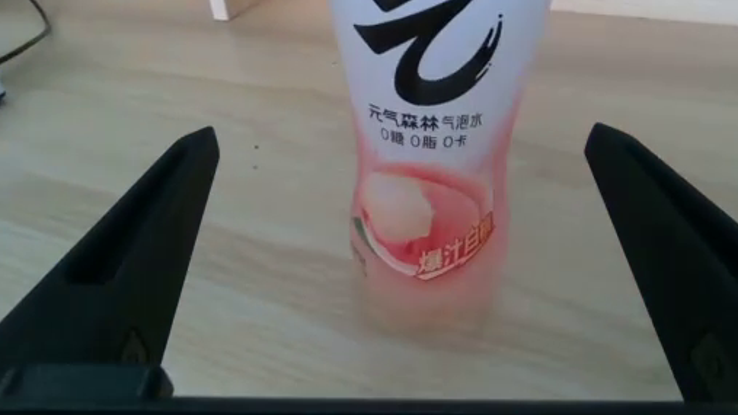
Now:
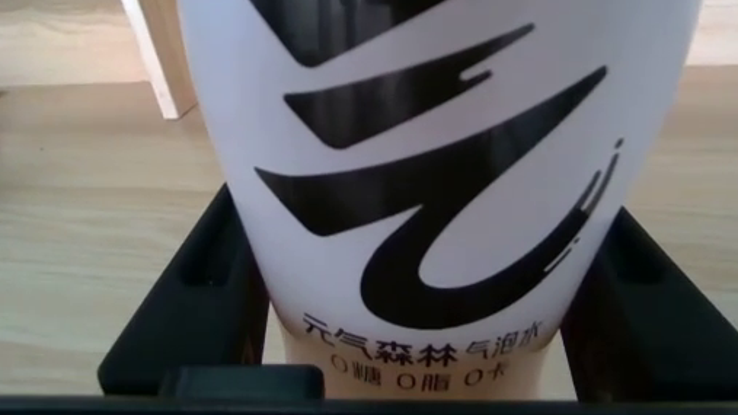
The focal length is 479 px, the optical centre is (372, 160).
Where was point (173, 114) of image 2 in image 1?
[224, 16]
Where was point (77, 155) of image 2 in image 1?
[133, 42]
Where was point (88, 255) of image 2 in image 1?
[141, 126]
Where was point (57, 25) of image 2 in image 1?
out of view
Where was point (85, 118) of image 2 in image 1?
[139, 11]
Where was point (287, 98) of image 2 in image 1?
moved
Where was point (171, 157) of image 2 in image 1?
[219, 54]
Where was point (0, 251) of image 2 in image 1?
[64, 113]
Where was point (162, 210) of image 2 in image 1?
[210, 97]
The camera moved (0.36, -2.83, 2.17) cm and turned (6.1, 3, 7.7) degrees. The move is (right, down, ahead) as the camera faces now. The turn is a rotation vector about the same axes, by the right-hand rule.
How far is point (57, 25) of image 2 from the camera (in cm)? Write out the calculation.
In image 1: out of view, so can't triangulate
Estimated depth ≈ 58.8 cm
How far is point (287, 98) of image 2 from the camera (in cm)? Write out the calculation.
In image 1: it moved, so can't triangulate
Estimated depth ≈ 5.8 cm
